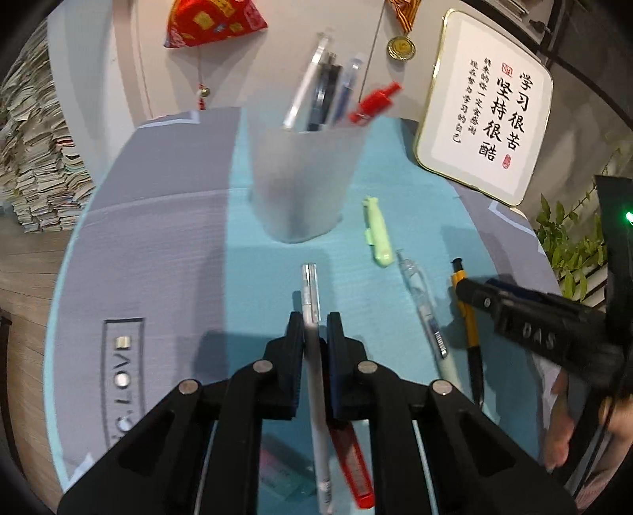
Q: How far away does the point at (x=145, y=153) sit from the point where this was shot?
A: approx. 0.220 m
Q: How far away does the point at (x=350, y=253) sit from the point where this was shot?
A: approx. 0.185 m
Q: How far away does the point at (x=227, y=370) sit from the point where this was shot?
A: approx. 0.128 m
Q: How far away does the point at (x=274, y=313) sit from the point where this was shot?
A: approx. 0.152 m
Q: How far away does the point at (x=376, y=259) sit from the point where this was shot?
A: approx. 0.179 m
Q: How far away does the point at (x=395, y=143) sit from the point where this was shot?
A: approx. 0.287 m
